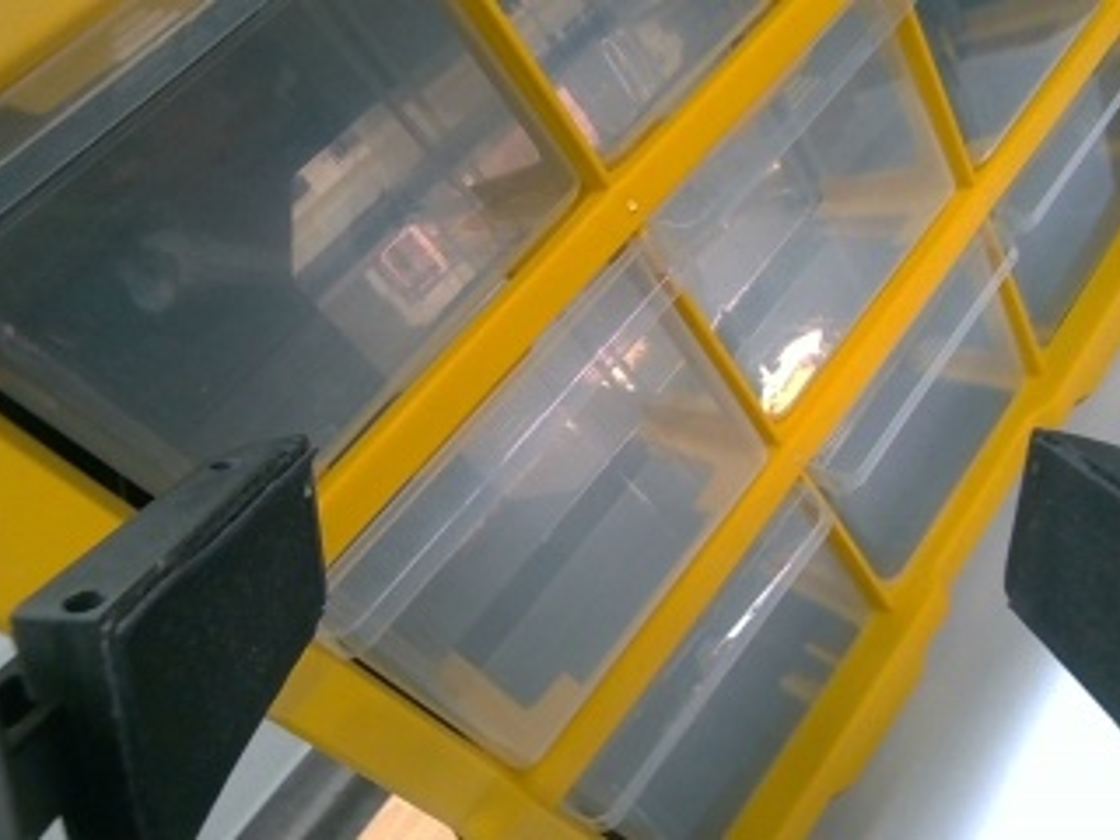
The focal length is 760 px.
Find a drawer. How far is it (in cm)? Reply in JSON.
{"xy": [505, 575], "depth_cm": 18.5}
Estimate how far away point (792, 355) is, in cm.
23.4
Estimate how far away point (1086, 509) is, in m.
0.08
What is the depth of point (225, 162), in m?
0.14
